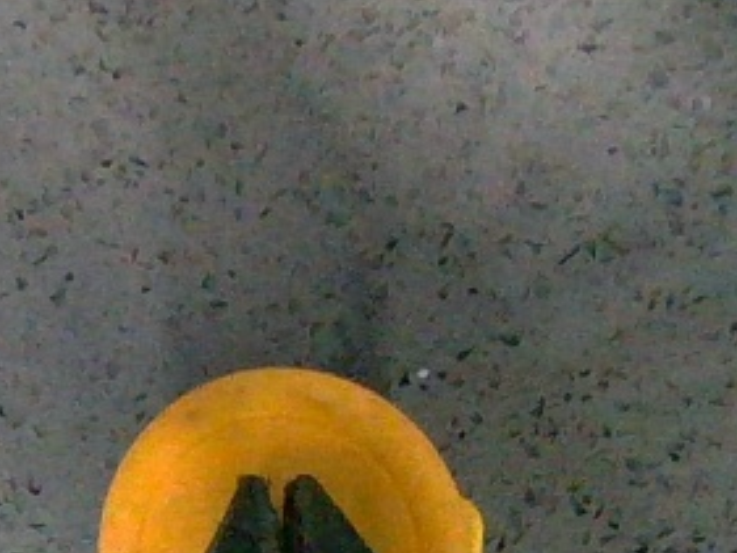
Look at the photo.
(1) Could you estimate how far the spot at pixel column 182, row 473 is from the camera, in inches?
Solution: 4.0 inches
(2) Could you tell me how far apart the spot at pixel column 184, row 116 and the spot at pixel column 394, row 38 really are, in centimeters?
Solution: 3.8 centimeters
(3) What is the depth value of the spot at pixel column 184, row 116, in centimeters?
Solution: 17.8 centimeters
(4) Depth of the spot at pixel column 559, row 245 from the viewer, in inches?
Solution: 6.7 inches
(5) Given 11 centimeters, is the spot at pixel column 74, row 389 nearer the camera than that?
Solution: Nope
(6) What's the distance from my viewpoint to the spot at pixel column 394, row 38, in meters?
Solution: 0.180 meters
